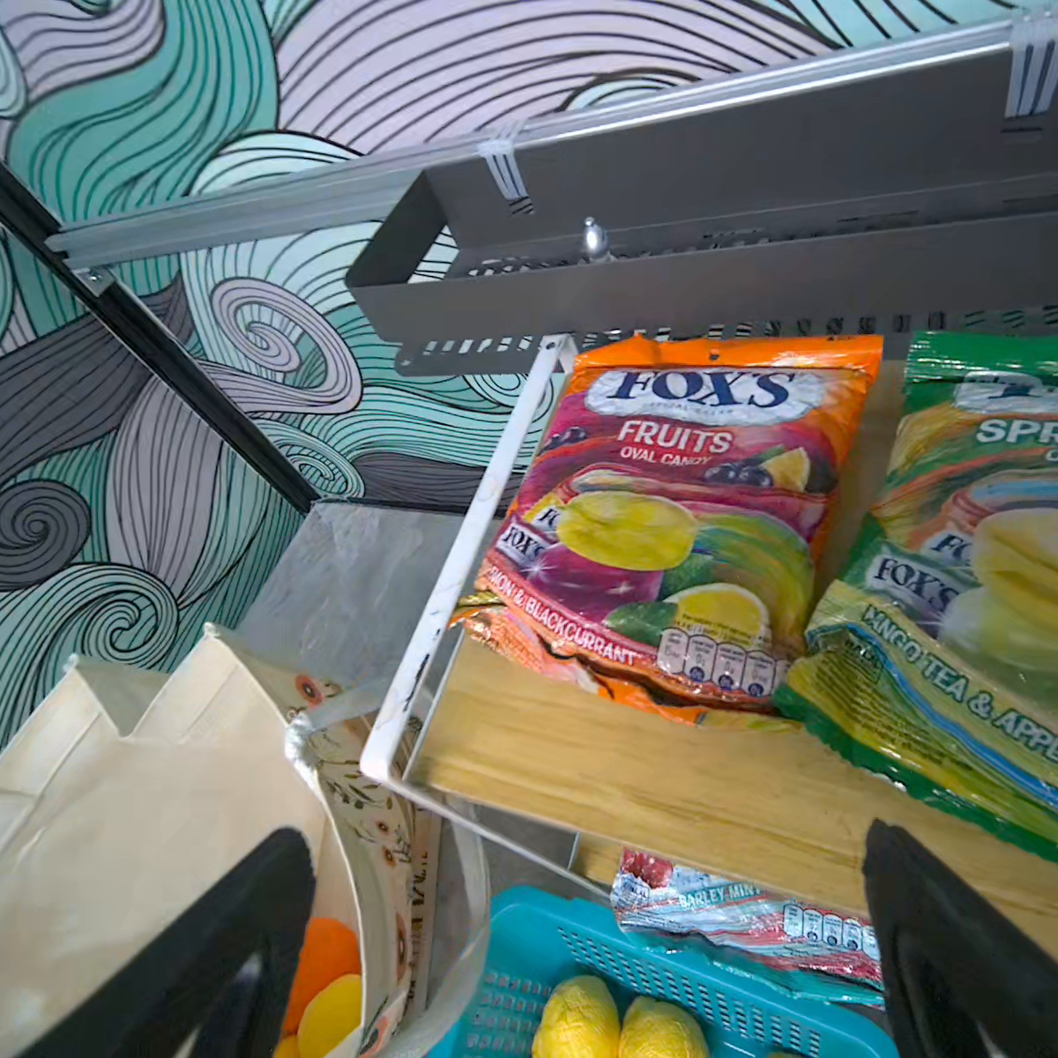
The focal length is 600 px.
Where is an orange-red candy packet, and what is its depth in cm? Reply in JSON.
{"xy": [673, 512], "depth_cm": 20.1}
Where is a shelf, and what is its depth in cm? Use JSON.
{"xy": [673, 787], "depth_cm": 18.6}
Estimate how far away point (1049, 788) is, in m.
0.14
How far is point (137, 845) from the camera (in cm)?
40.7
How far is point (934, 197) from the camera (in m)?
0.31
